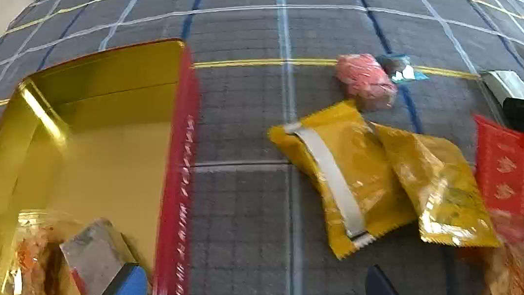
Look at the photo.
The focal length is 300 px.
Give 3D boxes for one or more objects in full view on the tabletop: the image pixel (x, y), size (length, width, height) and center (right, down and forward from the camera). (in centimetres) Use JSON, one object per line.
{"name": "yellow snack packet", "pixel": [441, 186], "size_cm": [8.6, 6.4, 4.7], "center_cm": [10.7, 2.2, 16.3]}

